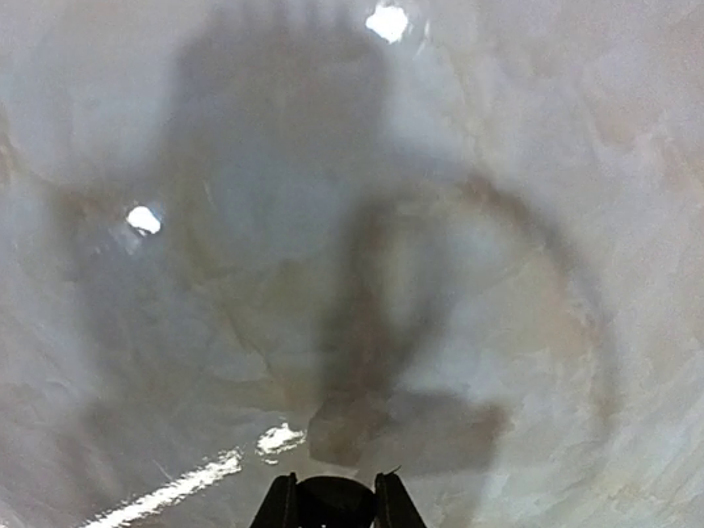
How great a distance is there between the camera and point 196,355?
0.092 m

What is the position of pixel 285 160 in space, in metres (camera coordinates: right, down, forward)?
(-0.011, -0.018, 0.076)

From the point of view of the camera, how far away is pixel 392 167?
0.077 meters

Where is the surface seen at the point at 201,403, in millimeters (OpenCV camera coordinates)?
(-35, 33, 97)

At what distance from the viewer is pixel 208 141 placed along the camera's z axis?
0.242 feet

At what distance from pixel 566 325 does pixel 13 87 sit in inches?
5.01

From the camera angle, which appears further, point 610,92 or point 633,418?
point 633,418

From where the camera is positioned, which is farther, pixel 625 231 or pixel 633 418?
pixel 633 418

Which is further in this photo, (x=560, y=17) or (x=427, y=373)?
(x=427, y=373)

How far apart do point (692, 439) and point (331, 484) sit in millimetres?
125

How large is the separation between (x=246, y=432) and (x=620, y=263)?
0.312ft

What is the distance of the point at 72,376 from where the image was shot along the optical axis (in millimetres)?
94

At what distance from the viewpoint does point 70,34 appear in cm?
6.3

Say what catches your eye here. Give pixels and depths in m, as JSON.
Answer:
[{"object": "held earbud", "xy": [335, 508], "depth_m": 0.087}]

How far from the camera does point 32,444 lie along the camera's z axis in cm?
10.5

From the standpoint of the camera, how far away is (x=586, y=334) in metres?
0.093

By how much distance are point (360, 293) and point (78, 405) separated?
80 mm

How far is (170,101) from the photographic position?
0.071m
